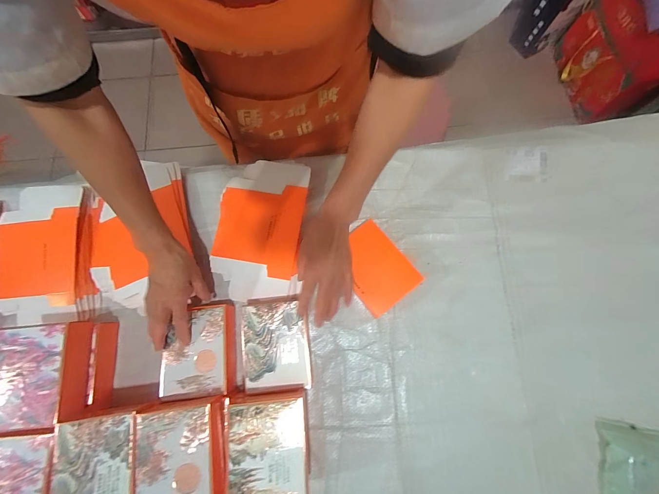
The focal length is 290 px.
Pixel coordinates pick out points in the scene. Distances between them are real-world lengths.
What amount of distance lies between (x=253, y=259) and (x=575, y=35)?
69.71 inches

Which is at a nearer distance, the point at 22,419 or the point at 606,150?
the point at 22,419

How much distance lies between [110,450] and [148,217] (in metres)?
0.30

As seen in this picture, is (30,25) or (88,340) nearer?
(30,25)

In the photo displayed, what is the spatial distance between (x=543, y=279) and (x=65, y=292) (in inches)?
33.49

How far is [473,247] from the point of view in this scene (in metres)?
0.52

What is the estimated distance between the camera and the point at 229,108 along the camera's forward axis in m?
0.47

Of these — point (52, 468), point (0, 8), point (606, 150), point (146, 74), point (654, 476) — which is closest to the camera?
point (0, 8)

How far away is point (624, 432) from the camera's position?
1.428ft

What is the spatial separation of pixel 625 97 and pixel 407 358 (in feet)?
5.16

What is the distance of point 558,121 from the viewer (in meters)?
1.39

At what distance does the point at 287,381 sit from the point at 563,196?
0.60 meters

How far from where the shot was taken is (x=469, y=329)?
0.49 m

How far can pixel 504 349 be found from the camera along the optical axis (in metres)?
0.48

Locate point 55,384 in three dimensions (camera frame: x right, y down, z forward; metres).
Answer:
(-0.361, 0.182, 0.381)

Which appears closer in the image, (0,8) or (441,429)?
(0,8)

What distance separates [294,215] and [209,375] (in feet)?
0.93

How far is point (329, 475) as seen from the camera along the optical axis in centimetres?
43.3

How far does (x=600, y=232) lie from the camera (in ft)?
1.78

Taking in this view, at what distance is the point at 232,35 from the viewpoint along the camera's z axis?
0.24 metres

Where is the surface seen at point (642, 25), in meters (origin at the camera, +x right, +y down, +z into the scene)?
(1.132, -0.802, 1.043)

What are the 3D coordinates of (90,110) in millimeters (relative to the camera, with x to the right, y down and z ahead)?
(-260, -148, 313)

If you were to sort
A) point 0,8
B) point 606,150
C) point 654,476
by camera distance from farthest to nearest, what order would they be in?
point 606,150, point 654,476, point 0,8
